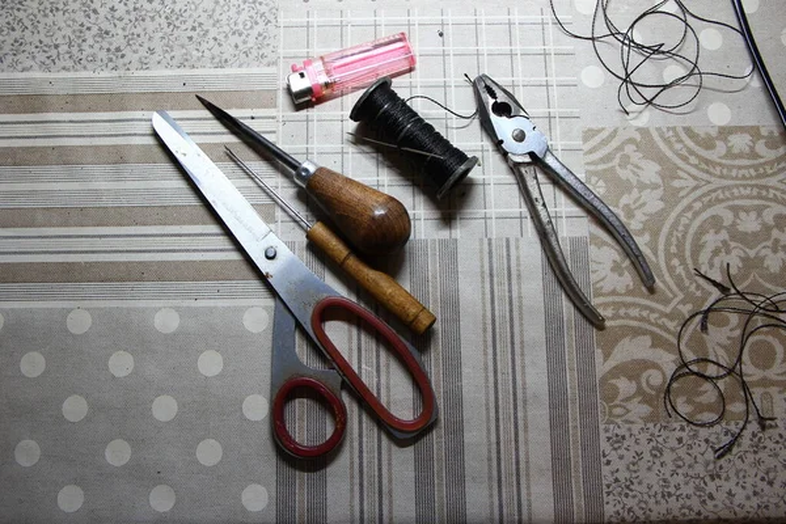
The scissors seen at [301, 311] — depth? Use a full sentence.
By my estimate, the scissors seen at [301, 311] are 23.1 inches from the camera.
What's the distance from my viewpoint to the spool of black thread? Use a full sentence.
Seen from the camera, the spool of black thread lies at a depth of 23.2 inches.
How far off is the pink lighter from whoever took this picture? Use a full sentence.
From the viewpoint of this photo, the pink lighter is 24.3 inches away.
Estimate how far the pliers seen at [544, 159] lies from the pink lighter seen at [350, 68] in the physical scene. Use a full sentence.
Between the pink lighter seen at [350, 68] and the pliers seen at [544, 159], the distance is 5.4 inches.
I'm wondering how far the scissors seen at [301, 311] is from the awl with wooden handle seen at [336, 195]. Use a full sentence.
The segment joining the awl with wooden handle seen at [336, 195] and the scissors seen at [301, 311] has a length of 2.9 inches.
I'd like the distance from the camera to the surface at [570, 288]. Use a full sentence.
The distance from the camera to the surface at [570, 288] is 23.3 inches.
